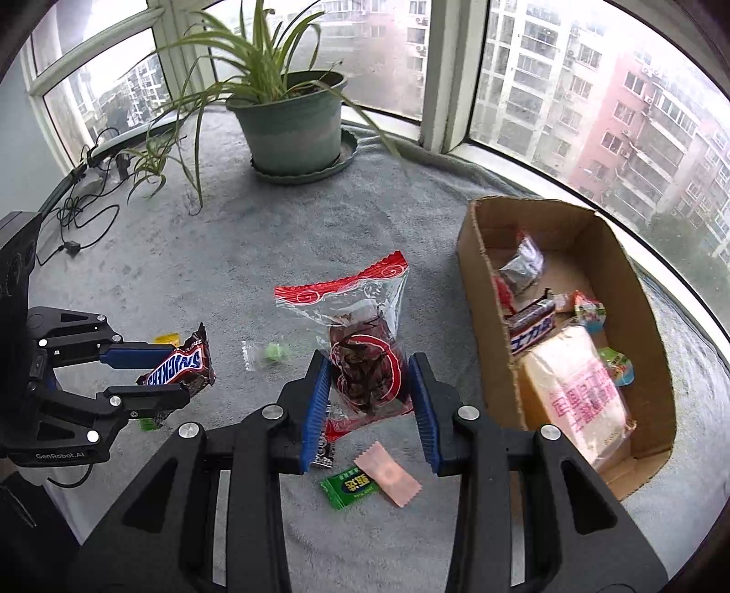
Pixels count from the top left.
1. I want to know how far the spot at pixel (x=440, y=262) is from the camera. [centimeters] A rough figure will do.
26
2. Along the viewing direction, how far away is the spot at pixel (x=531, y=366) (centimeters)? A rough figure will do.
16
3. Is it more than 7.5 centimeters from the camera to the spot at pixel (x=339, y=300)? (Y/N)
Y
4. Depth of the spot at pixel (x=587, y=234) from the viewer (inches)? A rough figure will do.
9
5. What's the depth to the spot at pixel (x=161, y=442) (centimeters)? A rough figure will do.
16
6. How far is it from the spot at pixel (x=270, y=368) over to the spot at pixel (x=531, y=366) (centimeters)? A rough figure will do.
19
